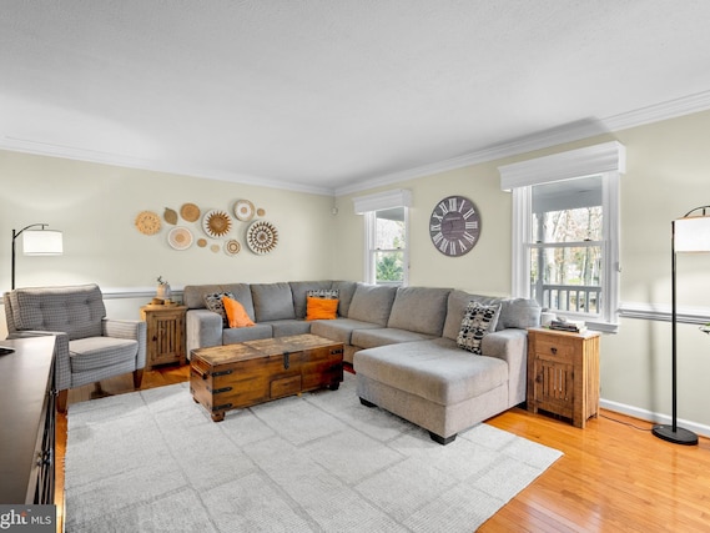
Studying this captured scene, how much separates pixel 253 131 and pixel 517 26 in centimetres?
236

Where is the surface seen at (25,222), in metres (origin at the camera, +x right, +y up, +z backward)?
(-3.28, 0.44, -3.87)

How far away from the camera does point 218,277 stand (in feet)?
16.6

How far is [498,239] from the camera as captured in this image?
12.4 feet

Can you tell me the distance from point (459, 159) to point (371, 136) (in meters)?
1.15

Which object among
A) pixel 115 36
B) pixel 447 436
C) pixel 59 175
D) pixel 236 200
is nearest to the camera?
pixel 115 36

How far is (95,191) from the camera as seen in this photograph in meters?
4.23

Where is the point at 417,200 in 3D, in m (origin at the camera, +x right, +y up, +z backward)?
(0.79, 0.83, -4.66)

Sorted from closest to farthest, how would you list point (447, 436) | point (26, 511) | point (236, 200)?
point (26, 511)
point (447, 436)
point (236, 200)

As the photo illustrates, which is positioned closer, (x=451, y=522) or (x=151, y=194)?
(x=451, y=522)

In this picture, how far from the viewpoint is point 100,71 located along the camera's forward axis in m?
2.38

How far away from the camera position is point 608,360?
9.83 feet

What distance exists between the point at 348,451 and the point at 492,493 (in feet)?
2.86

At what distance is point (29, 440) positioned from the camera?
0.85 metres

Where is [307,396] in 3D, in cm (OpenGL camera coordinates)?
(-41, -114, -331)

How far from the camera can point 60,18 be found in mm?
1871

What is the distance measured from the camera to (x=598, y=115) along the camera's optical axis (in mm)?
2875

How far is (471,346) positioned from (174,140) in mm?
3373

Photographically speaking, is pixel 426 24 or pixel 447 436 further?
pixel 447 436

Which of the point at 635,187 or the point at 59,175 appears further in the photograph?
the point at 59,175

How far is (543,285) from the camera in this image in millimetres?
3501

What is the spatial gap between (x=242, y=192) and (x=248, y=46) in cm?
328

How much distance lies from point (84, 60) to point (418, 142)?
104 inches
